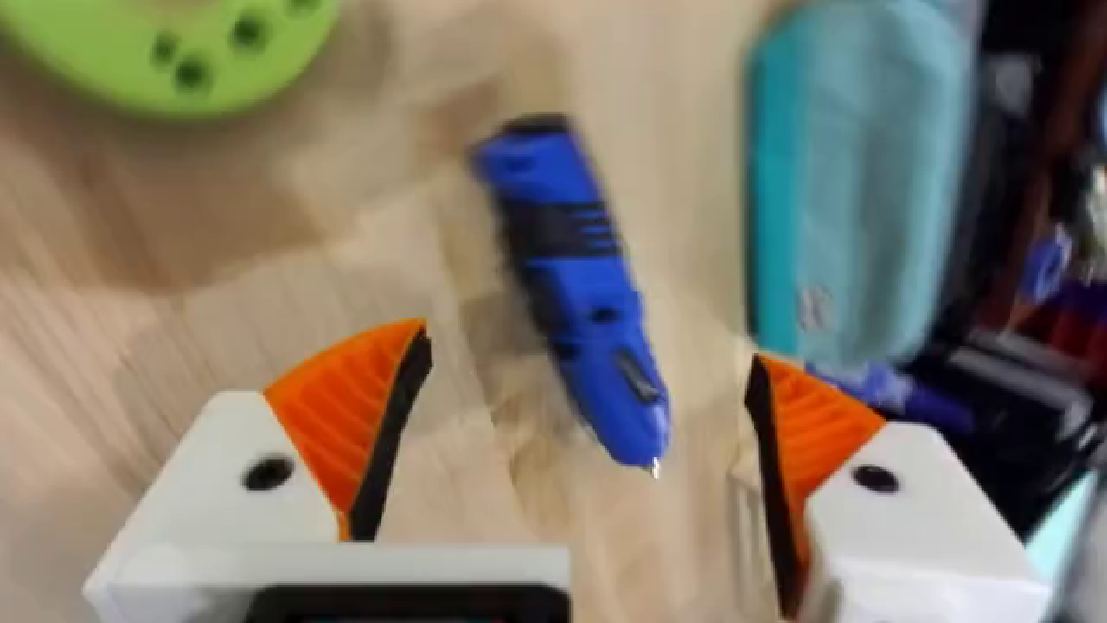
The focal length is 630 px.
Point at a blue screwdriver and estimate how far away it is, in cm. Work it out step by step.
Location: (575, 296)
Endpoints: (533, 317), (631, 280)
Size in pixels = sqrt((631 - 533)**2 + (317 - 280)**2) = 105 px
True size ~ 4.8 cm
Depth = focal length * true size / size in pixels = 630 * 4.8 / 105 = 28.8 cm
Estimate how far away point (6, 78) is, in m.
0.166
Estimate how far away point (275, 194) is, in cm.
21.8
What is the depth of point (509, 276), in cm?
29.4
